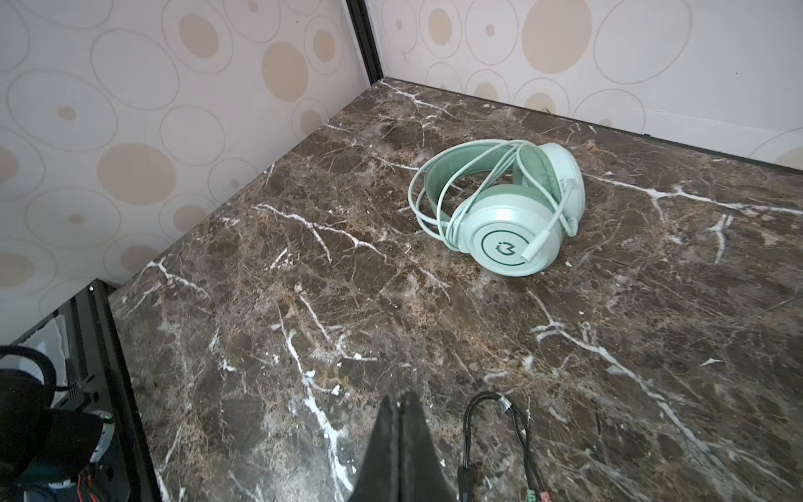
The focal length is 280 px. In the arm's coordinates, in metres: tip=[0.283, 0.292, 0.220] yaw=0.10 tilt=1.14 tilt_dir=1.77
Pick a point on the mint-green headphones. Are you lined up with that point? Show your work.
Mint-green headphones: at (508, 234)
Going straight down, the gripper lands at: (451, 454)
Gap right in the picture ≈ 0.084 m
Gap up in the picture ≈ 0.163 m
Picture right, in the arm's axes = (cos(yaw), sin(yaw)) = (cos(0.10), sin(0.10)) = (0.995, 0.100)
Picture up, in the arm's axes = (-sin(yaw), cos(yaw)) = (-0.100, 0.995)
Move = gap right · picture right + gap up · picture up = 0.084 · (0.995, 0.100) + 0.163 · (-0.100, 0.995) = (0.067, 0.171) m
Target = tip + move = (0.283, 0.292) + (0.067, 0.171) = (0.350, 0.463) m
Length of the move = √(0.067² + 0.171²) = 0.184 m
Lined up (within 0.02 m)? 0.184 ≥ 0.02, so no
